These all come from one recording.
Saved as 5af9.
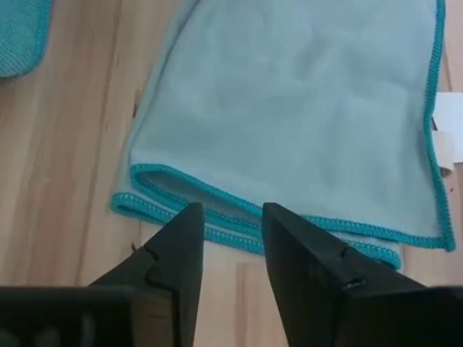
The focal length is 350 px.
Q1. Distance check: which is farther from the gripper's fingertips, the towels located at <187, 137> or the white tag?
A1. white tag

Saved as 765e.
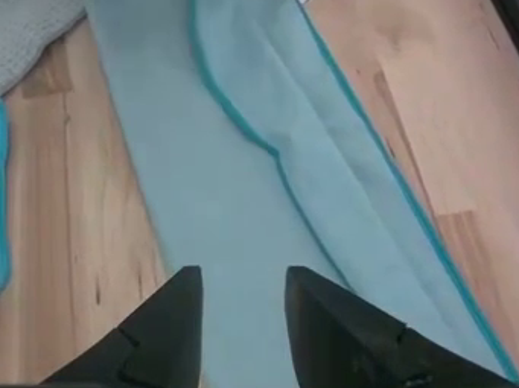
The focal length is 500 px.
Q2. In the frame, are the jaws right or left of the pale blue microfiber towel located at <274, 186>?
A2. left

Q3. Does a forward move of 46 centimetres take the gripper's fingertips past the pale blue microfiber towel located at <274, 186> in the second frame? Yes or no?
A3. Yes

